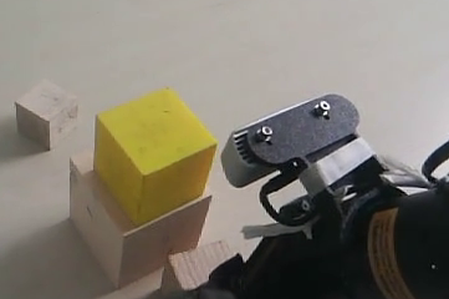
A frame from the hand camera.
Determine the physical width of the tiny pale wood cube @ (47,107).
57 millimeters
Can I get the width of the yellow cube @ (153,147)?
84 millimeters
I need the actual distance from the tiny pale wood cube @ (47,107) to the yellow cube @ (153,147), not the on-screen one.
180 millimeters
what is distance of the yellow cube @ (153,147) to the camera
403 millimeters
